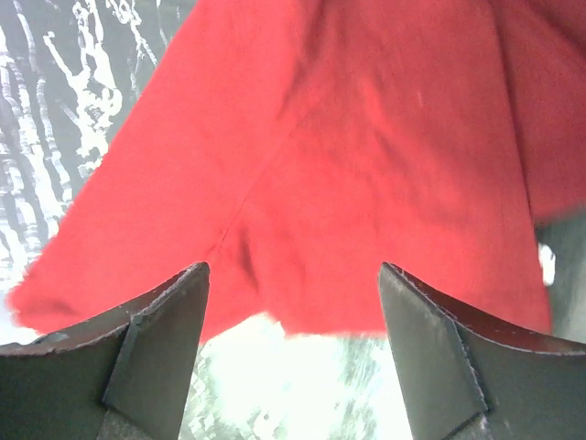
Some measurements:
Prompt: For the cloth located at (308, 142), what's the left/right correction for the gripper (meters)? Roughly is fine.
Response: right by 0.01 m

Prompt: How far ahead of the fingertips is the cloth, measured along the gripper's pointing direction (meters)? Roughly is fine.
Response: approx. 0.10 m

